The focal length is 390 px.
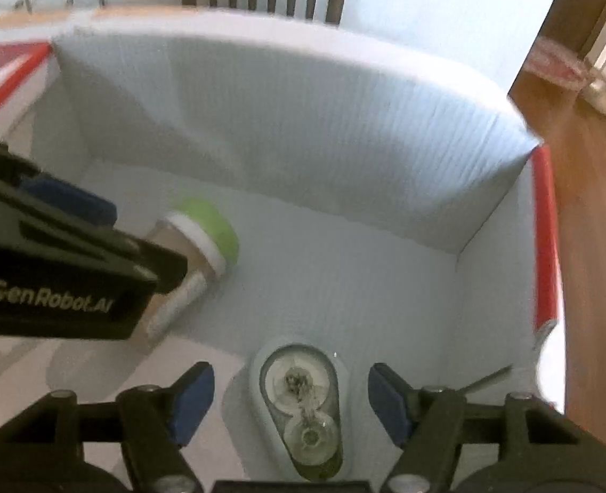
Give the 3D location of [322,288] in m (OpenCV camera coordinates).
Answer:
(0.011, 0.024, 0.229)

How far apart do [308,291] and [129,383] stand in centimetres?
11.3

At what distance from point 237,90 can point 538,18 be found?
1068 mm

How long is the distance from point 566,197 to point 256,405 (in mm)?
1672

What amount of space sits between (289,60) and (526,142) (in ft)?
0.39

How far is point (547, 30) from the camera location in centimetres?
202.1

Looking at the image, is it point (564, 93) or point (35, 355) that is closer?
point (35, 355)

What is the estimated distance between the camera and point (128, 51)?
184 millimetres

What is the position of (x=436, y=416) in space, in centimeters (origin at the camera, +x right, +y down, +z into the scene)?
(2.9, 3.7, 7.7)

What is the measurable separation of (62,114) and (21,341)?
0.14m

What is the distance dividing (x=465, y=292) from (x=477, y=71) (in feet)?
3.50

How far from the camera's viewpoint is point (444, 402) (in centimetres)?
8.4

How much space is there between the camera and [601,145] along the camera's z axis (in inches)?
64.75

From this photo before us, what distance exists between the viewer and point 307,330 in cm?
21.5

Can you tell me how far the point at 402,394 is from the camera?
0.10 meters

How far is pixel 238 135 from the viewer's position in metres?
0.22

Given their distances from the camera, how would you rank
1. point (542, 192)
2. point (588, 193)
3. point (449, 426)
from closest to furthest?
point (449, 426)
point (542, 192)
point (588, 193)

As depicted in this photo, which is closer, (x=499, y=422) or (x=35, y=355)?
(x=499, y=422)

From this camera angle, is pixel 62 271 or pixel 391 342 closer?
pixel 62 271

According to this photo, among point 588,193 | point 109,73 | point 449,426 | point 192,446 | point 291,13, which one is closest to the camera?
point 449,426

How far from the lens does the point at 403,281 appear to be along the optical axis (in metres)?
0.24

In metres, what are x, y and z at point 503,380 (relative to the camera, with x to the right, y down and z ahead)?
(0.081, 0.052, 0.138)

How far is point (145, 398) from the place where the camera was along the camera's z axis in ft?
0.27
